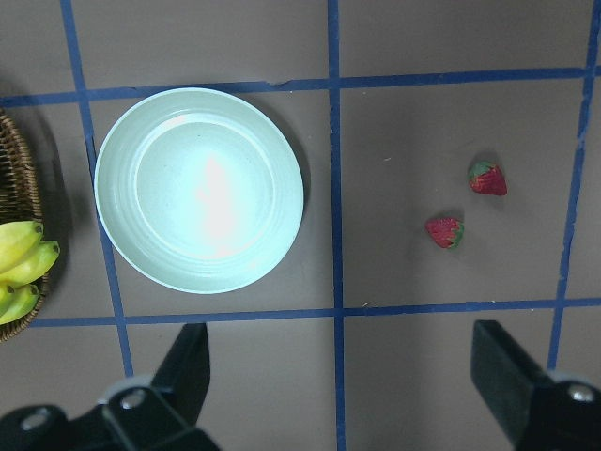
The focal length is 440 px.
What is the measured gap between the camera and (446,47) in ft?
1.322

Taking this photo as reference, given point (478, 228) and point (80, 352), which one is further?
point (80, 352)

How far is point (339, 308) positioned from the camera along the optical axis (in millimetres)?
476

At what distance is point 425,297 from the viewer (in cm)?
47.2

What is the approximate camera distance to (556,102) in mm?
416

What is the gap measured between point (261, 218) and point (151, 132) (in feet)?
0.433

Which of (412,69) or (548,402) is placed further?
(412,69)

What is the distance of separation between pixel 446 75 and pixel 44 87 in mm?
378

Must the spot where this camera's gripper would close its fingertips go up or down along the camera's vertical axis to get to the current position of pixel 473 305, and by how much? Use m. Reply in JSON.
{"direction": "down", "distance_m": 0.050}

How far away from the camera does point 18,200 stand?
1.409 ft

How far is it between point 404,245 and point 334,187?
96 millimetres

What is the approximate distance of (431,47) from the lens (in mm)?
403

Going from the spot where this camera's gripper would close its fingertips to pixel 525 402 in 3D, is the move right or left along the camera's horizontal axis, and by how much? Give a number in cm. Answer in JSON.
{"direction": "right", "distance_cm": 4.3}

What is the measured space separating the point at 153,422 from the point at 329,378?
435 mm

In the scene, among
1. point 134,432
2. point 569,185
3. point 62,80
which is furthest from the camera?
point 569,185

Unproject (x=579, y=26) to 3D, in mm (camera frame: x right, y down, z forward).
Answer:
(248, -180, 398)

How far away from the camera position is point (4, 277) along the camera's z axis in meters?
0.379

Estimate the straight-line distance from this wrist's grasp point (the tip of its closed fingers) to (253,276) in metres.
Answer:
0.290

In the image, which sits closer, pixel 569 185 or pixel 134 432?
pixel 134 432

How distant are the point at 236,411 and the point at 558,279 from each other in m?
0.387

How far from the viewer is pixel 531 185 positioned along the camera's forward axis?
438 millimetres

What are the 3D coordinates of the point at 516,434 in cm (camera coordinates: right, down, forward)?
(5.2, 5.3, 11.0)

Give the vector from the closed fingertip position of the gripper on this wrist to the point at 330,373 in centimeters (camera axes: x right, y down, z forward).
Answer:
(1.3, 13.1, 33.9)

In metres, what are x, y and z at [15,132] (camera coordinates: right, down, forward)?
(-0.265, -0.083, 0.396)

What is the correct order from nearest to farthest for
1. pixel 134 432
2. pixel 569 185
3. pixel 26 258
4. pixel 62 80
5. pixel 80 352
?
pixel 134 432 < pixel 26 258 < pixel 62 80 < pixel 569 185 < pixel 80 352

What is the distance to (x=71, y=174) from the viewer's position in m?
0.436

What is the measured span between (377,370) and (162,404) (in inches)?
16.99
